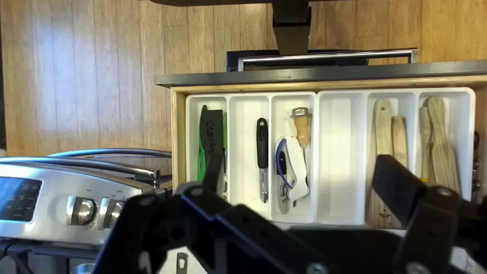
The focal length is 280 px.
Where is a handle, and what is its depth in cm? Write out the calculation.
Position in the image: (263, 130)
Endpoints: (262, 117), (262, 168)
Span in pixels = 168 - 117 = 51 px
Real span ≈ 11.1 cm
Distance from the camera = focal length · real span / span in pixels = 280 · 11.1 / 51 = 60.9 cm
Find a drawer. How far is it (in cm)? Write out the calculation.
Position in the image: (323, 96)
Endpoints: (328, 81), (333, 224)
Span in pixels = √((333 - 328)² + (224 - 81)²) = 143 px
Real span ≈ 29.8 cm
Distance from the camera = focal length · real span / span in pixels = 280 · 29.8 / 143 = 58.3 cm
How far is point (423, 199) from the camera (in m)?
0.117
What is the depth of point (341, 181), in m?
0.590
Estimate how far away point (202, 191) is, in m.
0.119
